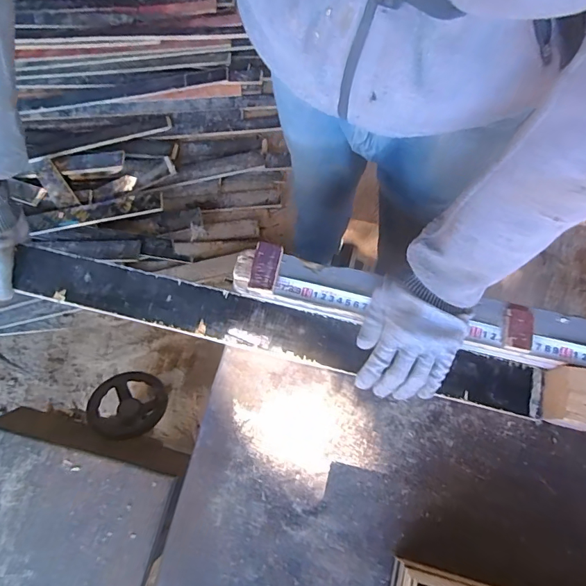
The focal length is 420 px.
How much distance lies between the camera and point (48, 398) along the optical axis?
4.152 ft

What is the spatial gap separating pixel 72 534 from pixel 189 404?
54.9 centimetres

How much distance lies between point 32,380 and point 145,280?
998 mm

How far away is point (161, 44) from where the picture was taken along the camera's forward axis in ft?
5.220

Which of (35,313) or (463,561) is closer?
(463,561)

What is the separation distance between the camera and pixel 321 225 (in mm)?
994

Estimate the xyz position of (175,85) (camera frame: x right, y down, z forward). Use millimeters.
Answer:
(-433, -762, 1559)

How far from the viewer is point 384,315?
47.2 centimetres

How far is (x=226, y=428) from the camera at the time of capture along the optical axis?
1.707 feet

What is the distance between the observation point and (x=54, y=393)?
4.150 ft

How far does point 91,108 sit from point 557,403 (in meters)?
1.733

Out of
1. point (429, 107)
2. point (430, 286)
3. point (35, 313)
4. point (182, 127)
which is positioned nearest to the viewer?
point (429, 107)

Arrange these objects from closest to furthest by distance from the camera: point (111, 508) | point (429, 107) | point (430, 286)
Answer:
point (429, 107) → point (430, 286) → point (111, 508)

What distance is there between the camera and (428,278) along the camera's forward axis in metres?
0.449

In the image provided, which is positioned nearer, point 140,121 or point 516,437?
point 516,437

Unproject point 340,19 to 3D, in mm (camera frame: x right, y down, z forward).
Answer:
(44, -252, 390)

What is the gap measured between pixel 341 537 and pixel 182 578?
18.1cm

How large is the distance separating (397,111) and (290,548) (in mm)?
488

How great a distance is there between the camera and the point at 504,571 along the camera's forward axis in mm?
460

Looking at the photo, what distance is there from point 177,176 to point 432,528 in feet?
4.143

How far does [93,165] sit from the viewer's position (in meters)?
1.462

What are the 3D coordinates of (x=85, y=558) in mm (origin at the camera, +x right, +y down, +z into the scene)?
(-238, 305, 486)

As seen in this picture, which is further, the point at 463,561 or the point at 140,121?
the point at 140,121
